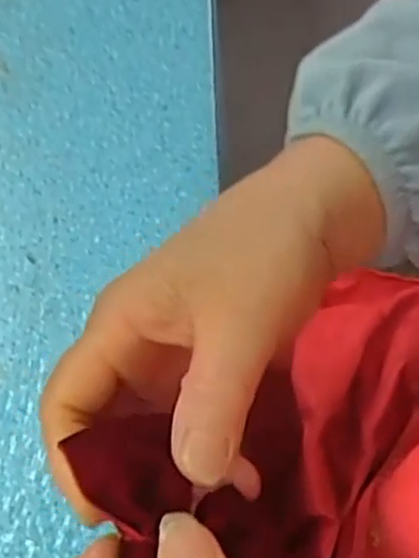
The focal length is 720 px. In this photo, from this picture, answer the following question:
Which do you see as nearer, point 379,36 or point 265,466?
point 379,36

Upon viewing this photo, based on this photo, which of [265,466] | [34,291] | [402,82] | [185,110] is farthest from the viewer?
[265,466]

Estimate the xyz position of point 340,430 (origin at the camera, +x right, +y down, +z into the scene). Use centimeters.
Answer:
(7.3, 8.5, 40.5)

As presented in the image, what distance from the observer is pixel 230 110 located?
5.787 ft

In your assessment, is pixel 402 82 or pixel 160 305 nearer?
pixel 160 305

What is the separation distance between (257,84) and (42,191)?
1430 millimetres

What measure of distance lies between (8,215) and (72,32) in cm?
12.2

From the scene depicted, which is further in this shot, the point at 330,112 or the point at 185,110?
the point at 185,110

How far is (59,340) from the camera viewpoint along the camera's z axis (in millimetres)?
334

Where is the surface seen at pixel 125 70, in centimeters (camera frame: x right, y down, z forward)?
(-4.7, -11.4, 40.5)

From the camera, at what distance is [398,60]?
0.275 m

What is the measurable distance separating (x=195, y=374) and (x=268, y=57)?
1.577 m

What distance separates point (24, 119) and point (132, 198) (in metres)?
0.078

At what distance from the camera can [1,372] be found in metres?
0.325

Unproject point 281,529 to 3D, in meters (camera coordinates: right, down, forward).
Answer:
(0.044, 0.153, 0.434)

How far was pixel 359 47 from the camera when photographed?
0.947 feet

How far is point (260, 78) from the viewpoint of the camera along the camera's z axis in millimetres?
1722

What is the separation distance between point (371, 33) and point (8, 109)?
0.645 feet

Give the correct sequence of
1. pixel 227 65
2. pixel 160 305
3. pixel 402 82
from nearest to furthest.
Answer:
pixel 160 305 → pixel 402 82 → pixel 227 65

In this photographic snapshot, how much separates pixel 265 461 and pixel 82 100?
0.779 feet

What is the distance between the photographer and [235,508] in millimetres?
436

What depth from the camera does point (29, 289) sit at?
1.131 feet

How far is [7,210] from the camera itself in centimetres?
36.3
